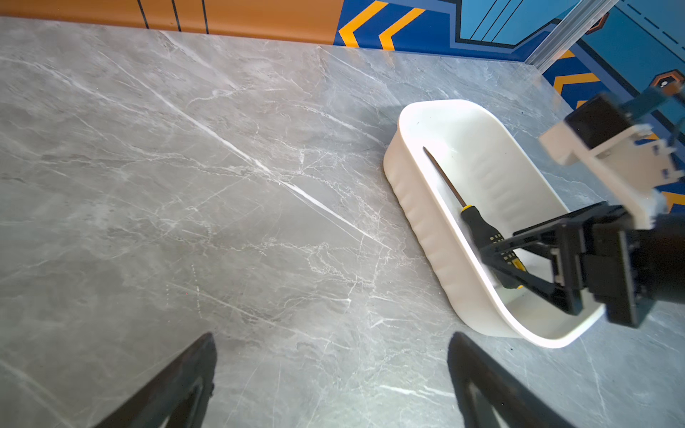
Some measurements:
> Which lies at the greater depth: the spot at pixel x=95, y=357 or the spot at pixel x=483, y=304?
Probably the spot at pixel x=483, y=304.
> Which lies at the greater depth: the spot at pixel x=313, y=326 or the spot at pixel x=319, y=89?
Probably the spot at pixel x=319, y=89.
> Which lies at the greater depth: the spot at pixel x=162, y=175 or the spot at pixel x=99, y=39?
Probably the spot at pixel x=99, y=39.
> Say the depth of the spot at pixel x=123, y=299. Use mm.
It's roughly 176 millimeters from the lens.
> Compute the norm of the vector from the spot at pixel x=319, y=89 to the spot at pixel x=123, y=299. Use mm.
I'd say 308 millimeters.
